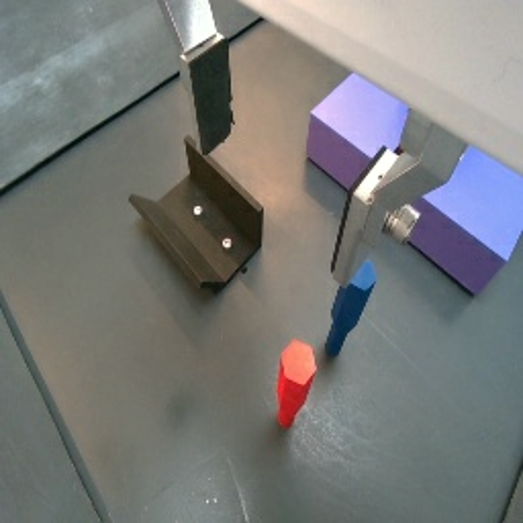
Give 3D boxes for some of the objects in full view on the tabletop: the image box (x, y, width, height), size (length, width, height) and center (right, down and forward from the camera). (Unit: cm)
- red hexagonal peg: [278, 339, 39, 90], [2.2, 2.1, 9.9], [2.2, 7.5, 24.0] cm
- black metal bracket: [129, 137, 135, 153], [12.0, 8.7, 4.6], [-7.0, -3.3, 34.3] cm

